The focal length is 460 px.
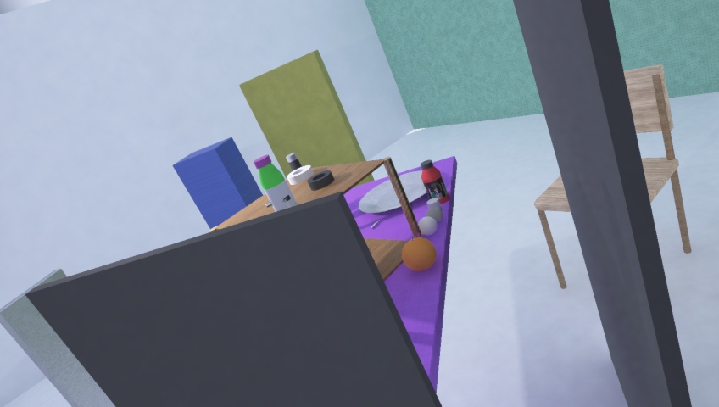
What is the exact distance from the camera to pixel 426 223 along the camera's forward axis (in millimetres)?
1029

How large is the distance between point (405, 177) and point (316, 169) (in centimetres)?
38.6

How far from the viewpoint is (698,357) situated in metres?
1.555

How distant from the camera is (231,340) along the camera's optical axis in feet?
2.141

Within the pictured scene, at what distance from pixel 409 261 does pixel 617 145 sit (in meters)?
0.532

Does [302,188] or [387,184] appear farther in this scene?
[387,184]

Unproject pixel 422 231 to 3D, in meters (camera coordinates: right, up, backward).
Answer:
(0.144, -0.063, -1.037)

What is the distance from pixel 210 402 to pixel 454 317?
5.562 feet

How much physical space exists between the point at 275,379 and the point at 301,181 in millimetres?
506

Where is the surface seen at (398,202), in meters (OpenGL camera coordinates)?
(0.110, 0.004, -1.295)

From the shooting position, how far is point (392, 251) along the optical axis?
104.3 centimetres

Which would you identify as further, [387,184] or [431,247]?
[387,184]

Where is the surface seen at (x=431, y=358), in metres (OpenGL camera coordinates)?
(0.110, -0.237, -0.698)

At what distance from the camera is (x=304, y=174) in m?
1.067

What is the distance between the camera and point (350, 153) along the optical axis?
9.056 ft

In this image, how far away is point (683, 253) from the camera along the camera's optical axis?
2.011 metres

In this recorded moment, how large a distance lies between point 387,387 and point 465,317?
1.687 meters

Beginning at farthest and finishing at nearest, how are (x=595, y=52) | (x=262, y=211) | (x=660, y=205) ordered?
1. (x=660, y=205)
2. (x=262, y=211)
3. (x=595, y=52)

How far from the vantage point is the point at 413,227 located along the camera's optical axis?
1.009 metres

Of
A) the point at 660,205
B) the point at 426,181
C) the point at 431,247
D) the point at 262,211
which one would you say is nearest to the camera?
the point at 431,247

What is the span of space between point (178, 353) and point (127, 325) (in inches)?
3.43

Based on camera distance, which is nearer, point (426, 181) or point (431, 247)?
point (431, 247)

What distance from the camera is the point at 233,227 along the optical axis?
573 mm
